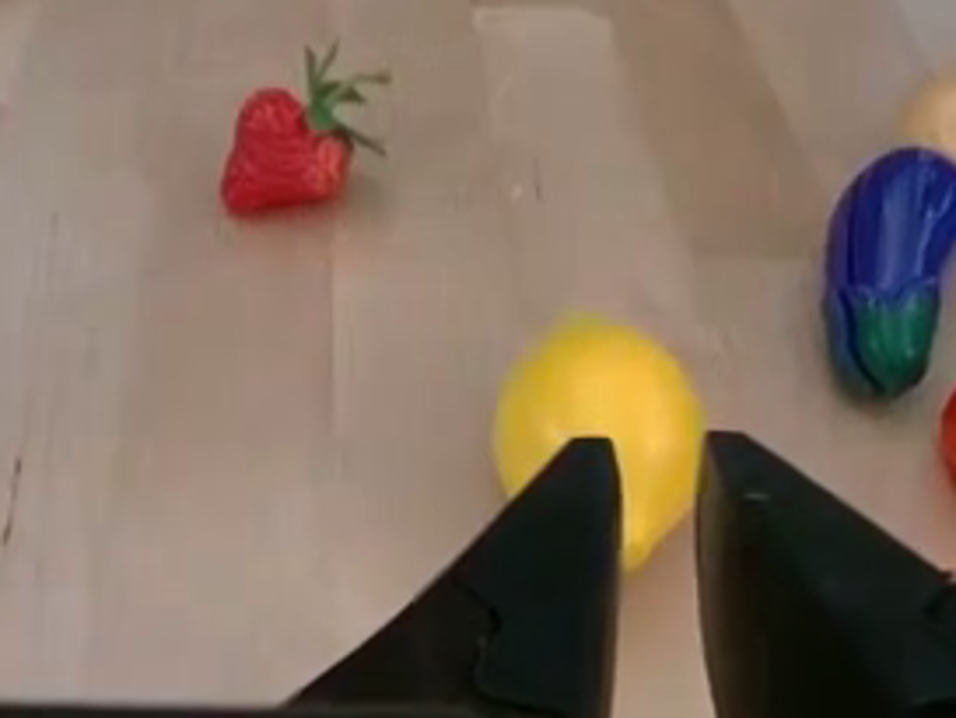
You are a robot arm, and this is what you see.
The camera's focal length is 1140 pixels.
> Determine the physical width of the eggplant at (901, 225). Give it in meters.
0.029 m wide.
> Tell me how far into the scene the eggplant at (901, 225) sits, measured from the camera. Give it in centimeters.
Roughly 28.0 cm from the viewpoint.
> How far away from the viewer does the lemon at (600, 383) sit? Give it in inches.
Depth: 8.6 in.
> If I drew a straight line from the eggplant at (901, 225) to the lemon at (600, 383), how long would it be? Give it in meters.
Just about 0.105 m.
